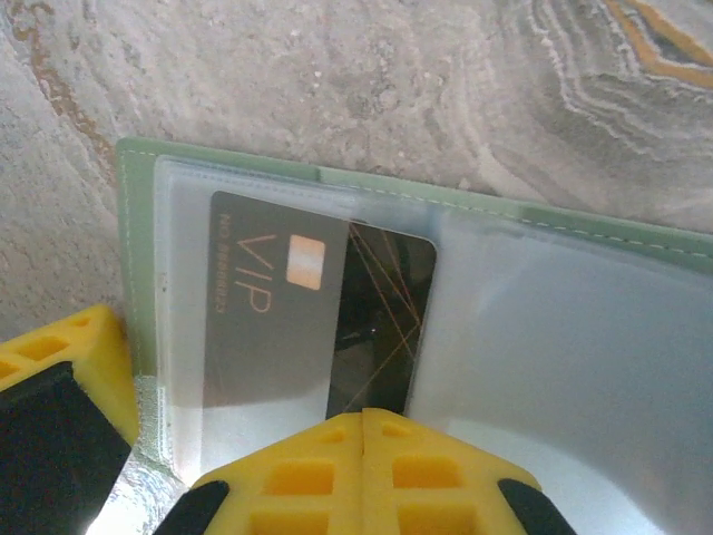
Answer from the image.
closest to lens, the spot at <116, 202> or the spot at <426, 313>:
the spot at <426, 313>
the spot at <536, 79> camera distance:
7.9 centimeters
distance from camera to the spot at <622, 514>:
8.8 centimeters
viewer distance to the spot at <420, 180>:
9.2 centimeters
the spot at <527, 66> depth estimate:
7.9 centimeters
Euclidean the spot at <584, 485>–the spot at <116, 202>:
14.3 centimeters
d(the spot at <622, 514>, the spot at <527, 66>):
9.0 centimeters
